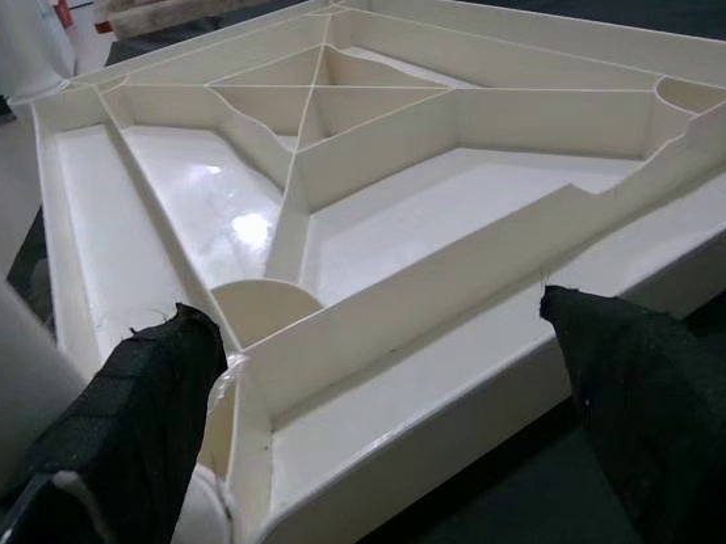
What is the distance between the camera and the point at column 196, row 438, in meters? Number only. 0.089
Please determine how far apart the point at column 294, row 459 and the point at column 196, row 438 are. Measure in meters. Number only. 0.045
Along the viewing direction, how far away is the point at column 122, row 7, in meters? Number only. 0.920
